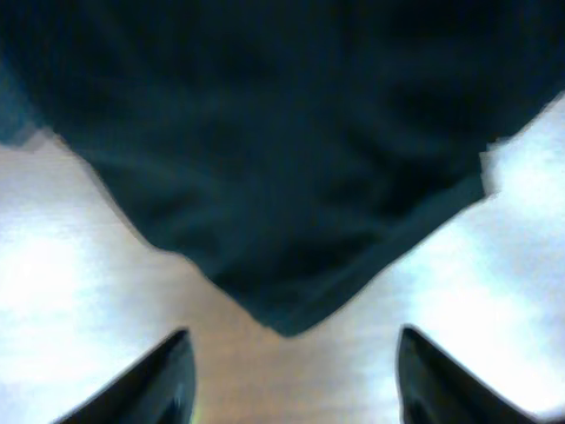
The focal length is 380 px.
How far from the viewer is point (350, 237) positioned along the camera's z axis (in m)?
0.21

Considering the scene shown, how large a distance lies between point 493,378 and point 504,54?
250 mm

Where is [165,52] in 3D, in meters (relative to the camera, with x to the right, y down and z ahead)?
(-0.049, -0.067, 0.161)

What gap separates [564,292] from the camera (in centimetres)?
25.4

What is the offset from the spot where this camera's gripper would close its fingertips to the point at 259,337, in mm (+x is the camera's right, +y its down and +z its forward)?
(-18, 48, 156)

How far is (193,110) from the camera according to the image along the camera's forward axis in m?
0.17

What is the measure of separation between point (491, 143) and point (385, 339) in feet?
0.48

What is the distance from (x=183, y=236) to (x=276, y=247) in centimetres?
5.1

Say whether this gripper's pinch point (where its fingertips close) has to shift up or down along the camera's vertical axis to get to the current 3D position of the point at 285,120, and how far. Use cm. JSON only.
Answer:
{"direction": "up", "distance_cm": 7.7}

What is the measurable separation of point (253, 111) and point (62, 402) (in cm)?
24.3

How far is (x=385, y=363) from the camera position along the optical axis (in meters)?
0.27

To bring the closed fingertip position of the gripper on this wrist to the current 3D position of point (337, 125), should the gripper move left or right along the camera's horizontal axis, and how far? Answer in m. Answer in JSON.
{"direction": "right", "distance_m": 0.023}

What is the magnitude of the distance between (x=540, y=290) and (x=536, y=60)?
0.521ft

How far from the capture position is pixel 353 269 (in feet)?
0.74

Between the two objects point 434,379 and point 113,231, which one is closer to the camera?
point 434,379

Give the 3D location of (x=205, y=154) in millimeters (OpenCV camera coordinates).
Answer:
(-37, -27, 184)

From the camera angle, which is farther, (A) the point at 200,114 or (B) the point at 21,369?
(B) the point at 21,369

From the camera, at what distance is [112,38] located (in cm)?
15.6

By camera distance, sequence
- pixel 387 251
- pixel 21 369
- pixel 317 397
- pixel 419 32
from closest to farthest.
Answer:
pixel 419 32
pixel 387 251
pixel 21 369
pixel 317 397

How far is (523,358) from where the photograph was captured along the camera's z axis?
28.5cm

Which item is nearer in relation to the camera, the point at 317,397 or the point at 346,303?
the point at 346,303

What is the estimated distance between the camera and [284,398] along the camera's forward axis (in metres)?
0.28

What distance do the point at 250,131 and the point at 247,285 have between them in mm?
92

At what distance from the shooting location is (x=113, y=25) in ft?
0.51

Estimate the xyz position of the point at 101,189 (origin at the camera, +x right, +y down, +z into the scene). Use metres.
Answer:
(-0.088, -0.011, 0.191)

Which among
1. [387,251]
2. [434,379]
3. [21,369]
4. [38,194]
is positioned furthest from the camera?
[21,369]

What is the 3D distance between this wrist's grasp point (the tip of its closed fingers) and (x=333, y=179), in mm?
116
